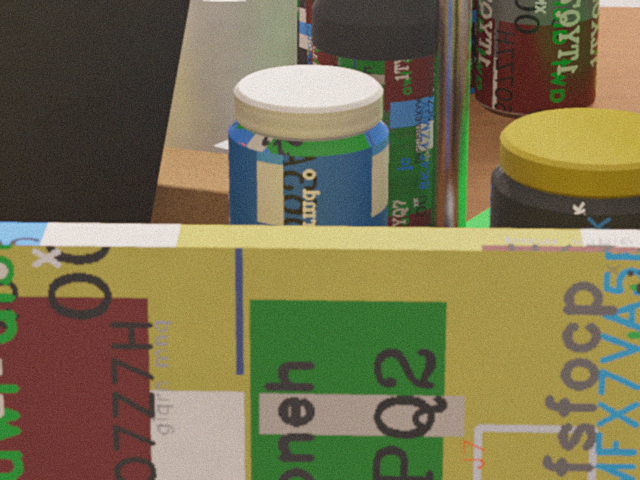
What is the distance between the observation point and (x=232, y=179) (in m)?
1.020

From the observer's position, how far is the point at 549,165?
3.213ft

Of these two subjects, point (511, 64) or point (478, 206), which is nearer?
point (478, 206)

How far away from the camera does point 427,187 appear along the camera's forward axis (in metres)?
1.227

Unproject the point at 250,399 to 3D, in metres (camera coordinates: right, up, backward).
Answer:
(-0.023, -0.052, -0.785)

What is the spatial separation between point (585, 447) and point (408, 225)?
44.8 centimetres

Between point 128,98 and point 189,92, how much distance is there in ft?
0.689

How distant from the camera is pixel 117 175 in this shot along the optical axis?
1.140 meters

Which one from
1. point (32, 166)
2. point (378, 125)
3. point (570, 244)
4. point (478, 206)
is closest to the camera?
point (570, 244)

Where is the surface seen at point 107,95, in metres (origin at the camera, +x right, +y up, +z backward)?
(-0.098, 0.067, -1.105)

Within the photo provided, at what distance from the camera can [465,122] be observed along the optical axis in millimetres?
1197

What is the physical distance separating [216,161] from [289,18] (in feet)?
0.412

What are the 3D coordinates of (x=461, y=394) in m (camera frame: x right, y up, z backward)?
(0.046, -0.050, -0.782)

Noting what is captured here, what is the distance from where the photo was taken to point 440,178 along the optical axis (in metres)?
1.206

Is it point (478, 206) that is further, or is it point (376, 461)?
point (478, 206)

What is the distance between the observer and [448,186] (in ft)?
3.957

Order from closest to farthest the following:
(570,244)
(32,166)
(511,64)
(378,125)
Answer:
1. (570,244)
2. (378,125)
3. (32,166)
4. (511,64)

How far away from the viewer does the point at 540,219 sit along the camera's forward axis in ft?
3.234

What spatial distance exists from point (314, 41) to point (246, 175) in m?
0.221

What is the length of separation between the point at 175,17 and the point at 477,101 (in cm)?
39.8

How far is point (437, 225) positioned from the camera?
121.6 cm

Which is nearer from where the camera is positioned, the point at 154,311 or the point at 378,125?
the point at 154,311

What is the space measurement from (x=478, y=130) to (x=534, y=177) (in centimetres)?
44.3
